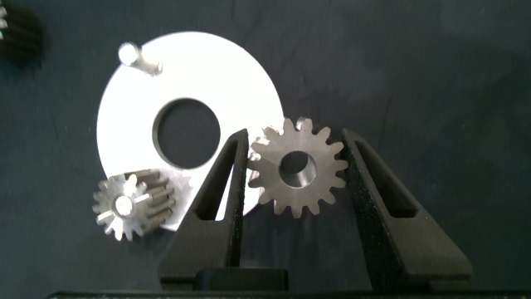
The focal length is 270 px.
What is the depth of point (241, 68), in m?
0.179
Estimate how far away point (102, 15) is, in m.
0.200
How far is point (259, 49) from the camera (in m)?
0.185
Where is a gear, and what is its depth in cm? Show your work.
Position in the image: (297, 189)
Endpoints: (290, 206), (307, 119)
Span in pixels = √((307 − 290)² + (206 − 119)²) = 89 px
Actual span ≈ 3.6 cm
Depth = focal length × actual span ÷ span in pixels = 270 × 3.6 ÷ 89 = 10.9 cm
